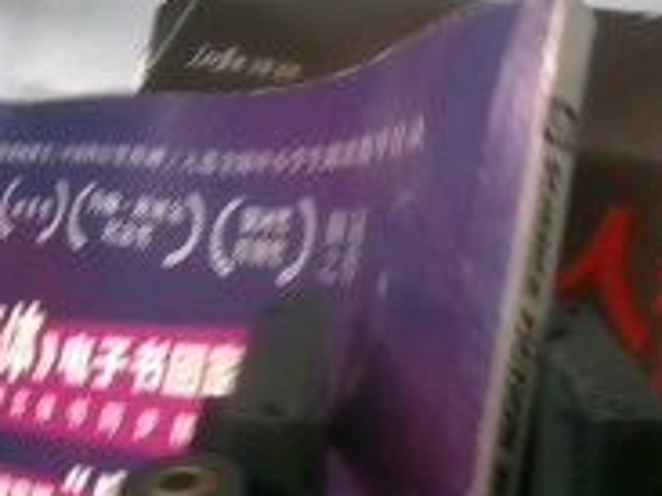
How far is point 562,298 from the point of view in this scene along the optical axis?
11.1 cm

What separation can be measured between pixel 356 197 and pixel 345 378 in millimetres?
24

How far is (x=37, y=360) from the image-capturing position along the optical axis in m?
0.163

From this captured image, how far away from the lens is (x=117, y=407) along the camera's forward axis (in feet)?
0.458

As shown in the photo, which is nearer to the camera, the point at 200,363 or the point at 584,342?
the point at 584,342

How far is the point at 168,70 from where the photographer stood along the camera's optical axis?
6.80 inches

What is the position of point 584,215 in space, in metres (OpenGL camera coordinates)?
(0.037, 0.005, -0.113)

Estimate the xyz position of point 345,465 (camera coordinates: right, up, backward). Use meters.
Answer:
(0.002, -0.026, -0.091)

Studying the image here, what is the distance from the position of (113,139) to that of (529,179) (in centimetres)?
10.8

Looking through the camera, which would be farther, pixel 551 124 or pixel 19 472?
pixel 19 472

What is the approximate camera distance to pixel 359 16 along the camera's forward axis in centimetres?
14.7

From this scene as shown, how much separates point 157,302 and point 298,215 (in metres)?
0.035

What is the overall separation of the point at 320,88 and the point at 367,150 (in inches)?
1.02

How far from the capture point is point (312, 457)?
2.87 inches

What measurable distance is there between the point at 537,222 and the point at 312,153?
0.166 ft

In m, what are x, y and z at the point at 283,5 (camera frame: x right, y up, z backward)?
(-0.009, 0.048, -0.159)

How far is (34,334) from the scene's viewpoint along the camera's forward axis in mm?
165

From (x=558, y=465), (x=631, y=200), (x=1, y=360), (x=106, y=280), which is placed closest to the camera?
(x=558, y=465)

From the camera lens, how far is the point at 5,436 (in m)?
0.166

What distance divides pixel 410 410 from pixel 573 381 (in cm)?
1.8

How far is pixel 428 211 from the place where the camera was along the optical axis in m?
0.086

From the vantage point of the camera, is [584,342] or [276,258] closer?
[584,342]

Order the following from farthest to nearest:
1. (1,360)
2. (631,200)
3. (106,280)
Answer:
1. (1,360)
2. (106,280)
3. (631,200)
